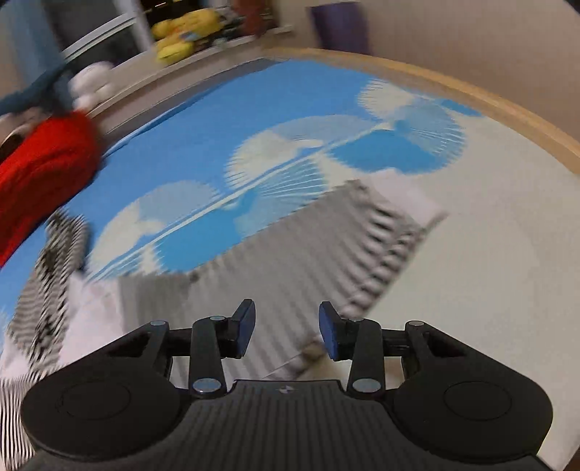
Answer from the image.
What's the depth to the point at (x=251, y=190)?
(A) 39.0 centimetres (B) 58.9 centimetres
(A)

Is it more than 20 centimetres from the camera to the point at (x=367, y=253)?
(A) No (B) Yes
(B)

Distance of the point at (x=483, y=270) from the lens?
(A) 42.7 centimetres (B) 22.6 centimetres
(B)

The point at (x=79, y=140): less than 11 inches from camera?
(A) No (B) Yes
(A)

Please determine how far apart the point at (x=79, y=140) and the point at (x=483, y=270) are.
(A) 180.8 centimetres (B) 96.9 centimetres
(B)

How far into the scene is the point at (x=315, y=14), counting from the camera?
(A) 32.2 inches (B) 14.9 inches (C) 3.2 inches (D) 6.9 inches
(A)

